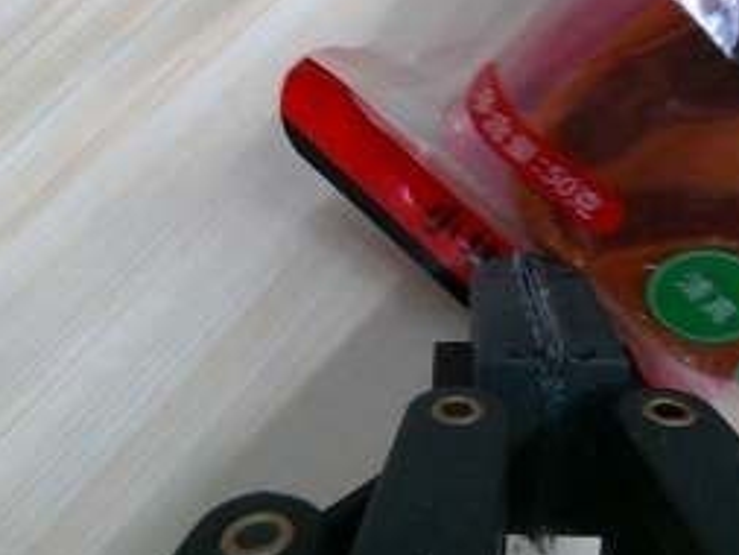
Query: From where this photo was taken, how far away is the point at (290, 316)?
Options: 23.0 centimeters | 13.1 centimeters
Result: 13.1 centimeters
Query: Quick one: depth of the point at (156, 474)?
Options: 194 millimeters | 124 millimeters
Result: 124 millimeters
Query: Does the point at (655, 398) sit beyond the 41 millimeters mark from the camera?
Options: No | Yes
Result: Yes
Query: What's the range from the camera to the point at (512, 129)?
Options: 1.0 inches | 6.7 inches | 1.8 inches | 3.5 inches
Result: 3.5 inches
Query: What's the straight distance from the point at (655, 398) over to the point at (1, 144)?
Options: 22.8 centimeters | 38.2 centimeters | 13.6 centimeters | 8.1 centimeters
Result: 13.6 centimeters
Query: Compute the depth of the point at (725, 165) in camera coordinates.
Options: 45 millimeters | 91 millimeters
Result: 91 millimeters
